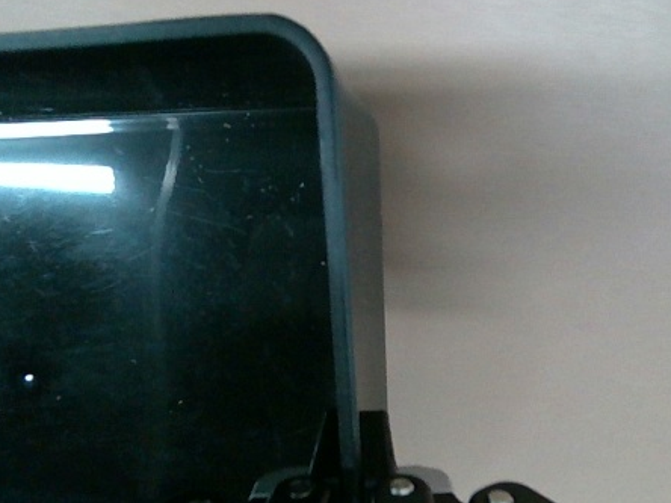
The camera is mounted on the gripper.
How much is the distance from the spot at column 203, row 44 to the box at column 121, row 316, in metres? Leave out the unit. 0.168
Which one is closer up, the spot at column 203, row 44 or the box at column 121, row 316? spot at column 203, row 44
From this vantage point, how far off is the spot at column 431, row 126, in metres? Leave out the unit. 0.273
